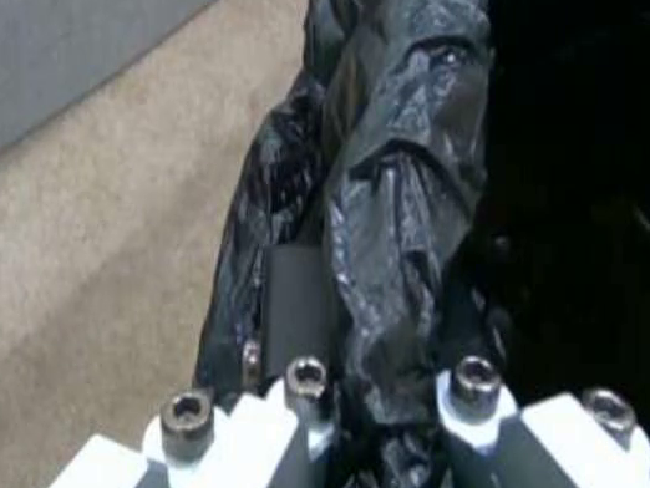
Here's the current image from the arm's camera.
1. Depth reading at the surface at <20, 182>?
22.4 in
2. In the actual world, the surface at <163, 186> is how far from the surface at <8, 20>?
7.3 in
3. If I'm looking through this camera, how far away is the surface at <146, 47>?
28.0 in
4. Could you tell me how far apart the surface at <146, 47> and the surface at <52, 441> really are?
15.1 in
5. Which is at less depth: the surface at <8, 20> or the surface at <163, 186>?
the surface at <8, 20>
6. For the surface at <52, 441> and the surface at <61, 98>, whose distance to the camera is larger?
the surface at <61, 98>
